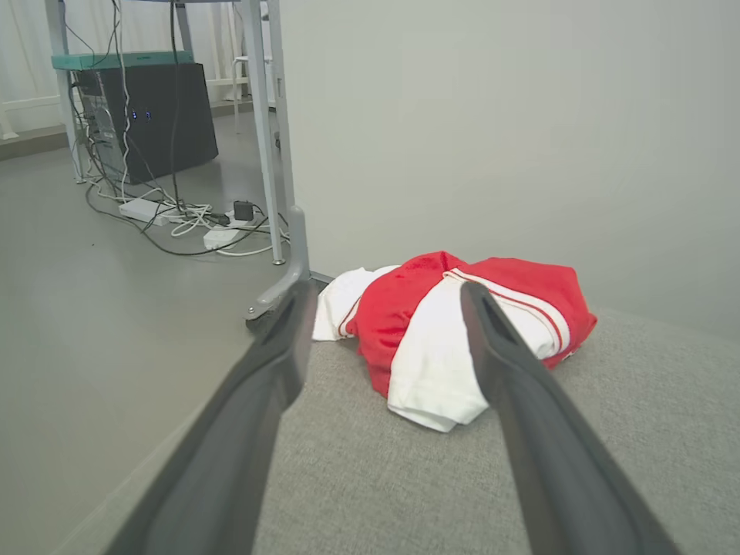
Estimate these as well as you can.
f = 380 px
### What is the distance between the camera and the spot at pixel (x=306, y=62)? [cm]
68.8 cm.

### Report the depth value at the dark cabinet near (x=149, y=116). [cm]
145.0 cm.

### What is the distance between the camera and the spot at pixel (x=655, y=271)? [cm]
55.9 cm.

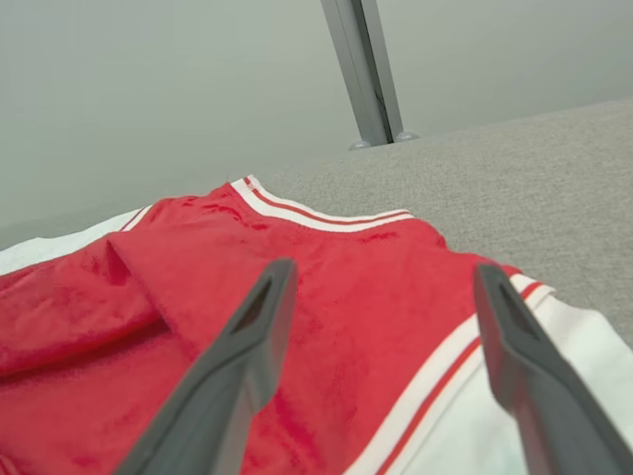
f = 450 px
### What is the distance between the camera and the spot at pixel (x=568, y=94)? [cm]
54.9 cm.

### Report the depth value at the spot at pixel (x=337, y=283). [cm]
20.7 cm.

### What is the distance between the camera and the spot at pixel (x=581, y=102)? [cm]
54.9 cm.

